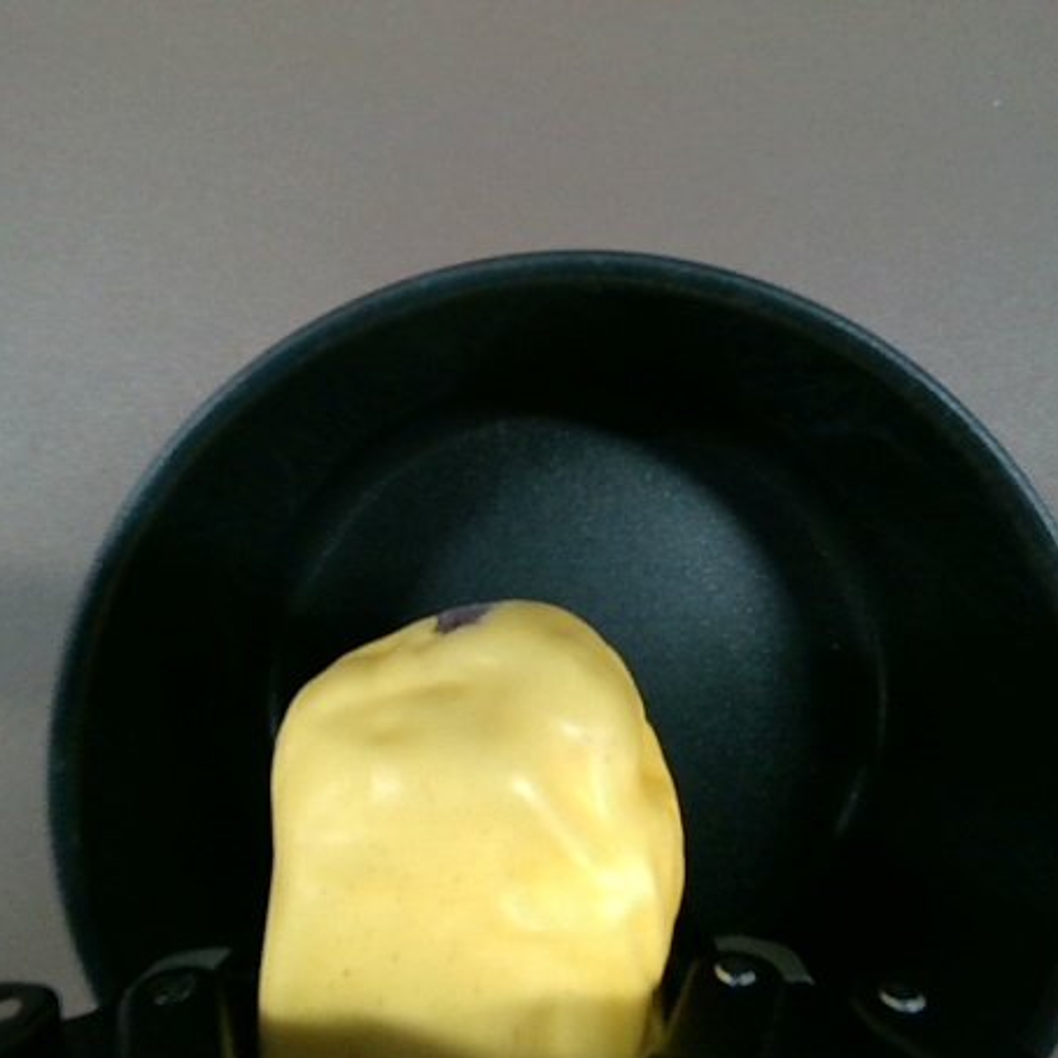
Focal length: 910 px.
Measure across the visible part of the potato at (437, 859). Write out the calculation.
Actual size: about 5.2 cm
Edge pixels: (273, 859), (683, 859)
Apparent size = 683 - 273 = 410 px
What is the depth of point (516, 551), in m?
0.224
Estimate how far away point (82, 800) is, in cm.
15.8
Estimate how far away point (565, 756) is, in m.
0.108
